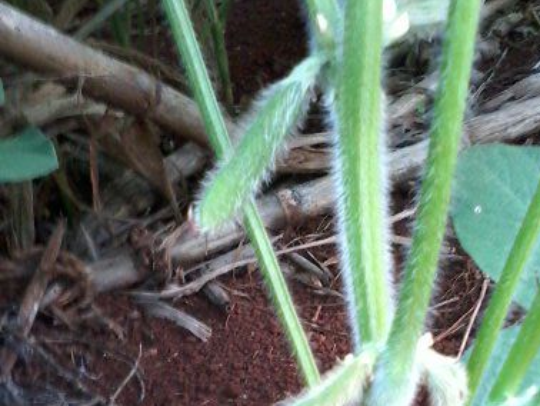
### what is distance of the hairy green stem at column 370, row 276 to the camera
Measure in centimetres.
27.5 cm

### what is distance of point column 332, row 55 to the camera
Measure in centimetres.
26.1 cm

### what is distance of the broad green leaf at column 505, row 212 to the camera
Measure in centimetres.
32.8 cm

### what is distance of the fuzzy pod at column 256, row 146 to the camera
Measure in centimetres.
26.0 cm

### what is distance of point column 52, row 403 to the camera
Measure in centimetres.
47.4 cm

